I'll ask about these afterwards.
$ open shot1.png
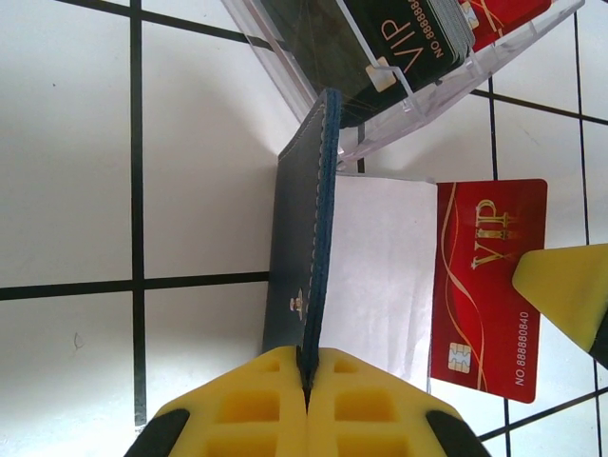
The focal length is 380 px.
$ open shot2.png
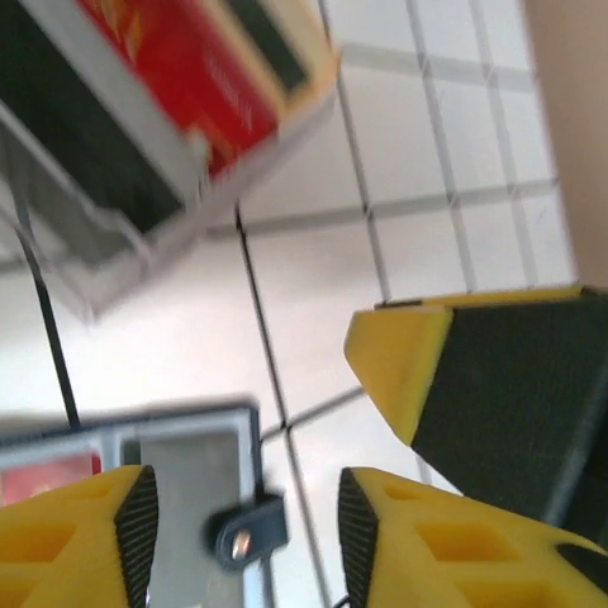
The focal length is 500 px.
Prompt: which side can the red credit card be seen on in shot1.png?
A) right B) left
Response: A) right

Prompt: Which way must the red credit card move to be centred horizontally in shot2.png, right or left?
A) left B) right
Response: B) right

